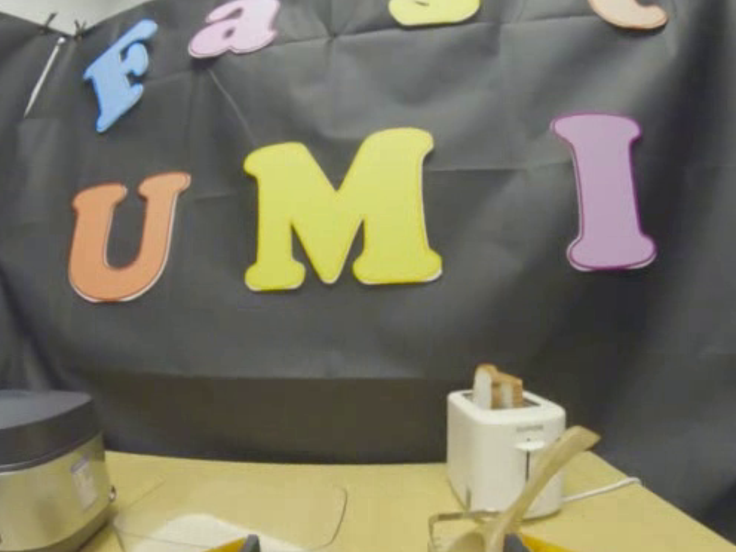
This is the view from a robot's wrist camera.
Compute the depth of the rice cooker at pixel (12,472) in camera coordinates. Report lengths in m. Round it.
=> around 0.35 meters
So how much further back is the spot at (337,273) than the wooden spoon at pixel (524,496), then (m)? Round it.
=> around 0.50 meters
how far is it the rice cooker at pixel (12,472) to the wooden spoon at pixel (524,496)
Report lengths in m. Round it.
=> around 0.48 meters
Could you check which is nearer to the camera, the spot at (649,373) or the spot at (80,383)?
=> the spot at (649,373)
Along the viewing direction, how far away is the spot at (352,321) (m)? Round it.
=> around 0.82 meters
